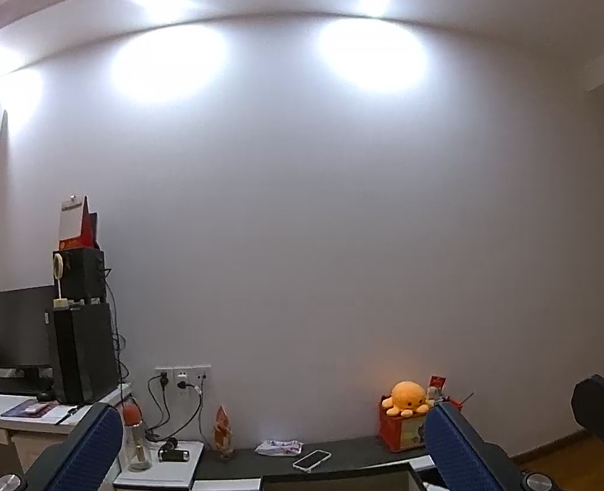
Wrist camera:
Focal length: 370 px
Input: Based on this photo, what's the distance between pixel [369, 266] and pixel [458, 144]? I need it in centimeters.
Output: 82.9 centimeters
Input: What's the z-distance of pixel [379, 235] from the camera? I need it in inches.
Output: 63.8 inches
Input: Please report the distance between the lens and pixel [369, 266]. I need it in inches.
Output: 62.8 inches
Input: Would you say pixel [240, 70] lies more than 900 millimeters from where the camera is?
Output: yes
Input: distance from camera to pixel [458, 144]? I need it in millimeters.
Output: 1738 millimeters
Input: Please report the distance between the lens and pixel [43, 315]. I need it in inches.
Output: 49.0 inches
